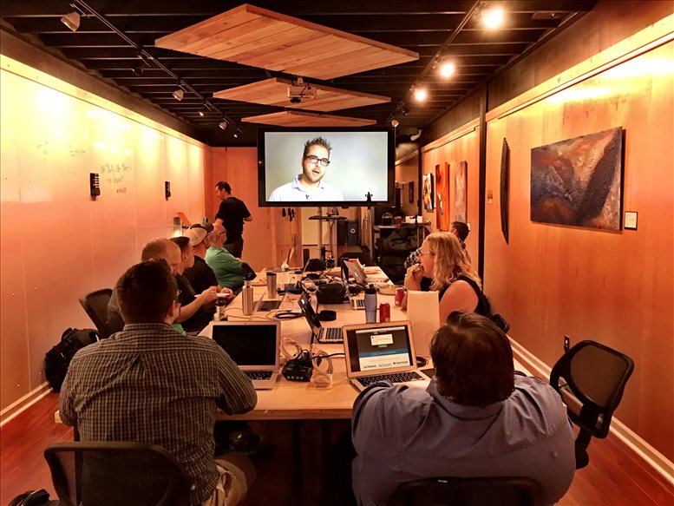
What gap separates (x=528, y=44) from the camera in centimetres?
474

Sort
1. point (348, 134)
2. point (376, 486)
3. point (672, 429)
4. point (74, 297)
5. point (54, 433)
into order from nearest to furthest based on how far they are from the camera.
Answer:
point (376, 486) → point (672, 429) → point (54, 433) → point (74, 297) → point (348, 134)

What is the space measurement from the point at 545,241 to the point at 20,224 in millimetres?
4253

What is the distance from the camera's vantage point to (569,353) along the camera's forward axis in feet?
7.64

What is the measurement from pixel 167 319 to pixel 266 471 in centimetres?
164

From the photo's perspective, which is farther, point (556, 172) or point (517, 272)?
point (517, 272)

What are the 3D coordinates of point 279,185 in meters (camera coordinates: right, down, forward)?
(-0.72, -0.85, 6.67)

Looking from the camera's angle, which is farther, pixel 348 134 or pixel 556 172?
pixel 348 134

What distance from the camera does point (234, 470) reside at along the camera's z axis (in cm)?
206

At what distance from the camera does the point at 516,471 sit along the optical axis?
50.4 inches

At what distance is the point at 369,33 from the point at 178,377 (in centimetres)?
358

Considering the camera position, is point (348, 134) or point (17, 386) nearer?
point (17, 386)

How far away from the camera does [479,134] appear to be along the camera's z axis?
6.55 meters

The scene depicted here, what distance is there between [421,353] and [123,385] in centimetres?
148

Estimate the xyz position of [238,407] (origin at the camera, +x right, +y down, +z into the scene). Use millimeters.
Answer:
(-342, 534, 1830)

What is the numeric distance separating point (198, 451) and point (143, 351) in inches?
14.6

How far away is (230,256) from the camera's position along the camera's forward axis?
494 cm

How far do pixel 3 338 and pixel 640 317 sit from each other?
4.29 metres

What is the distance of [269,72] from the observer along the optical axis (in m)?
5.56

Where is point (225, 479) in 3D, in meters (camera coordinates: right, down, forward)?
(-0.41, 0.84, 1.95)

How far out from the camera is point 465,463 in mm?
1281

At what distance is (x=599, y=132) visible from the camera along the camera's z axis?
3.58m

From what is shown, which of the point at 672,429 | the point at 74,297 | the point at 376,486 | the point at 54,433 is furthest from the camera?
the point at 74,297
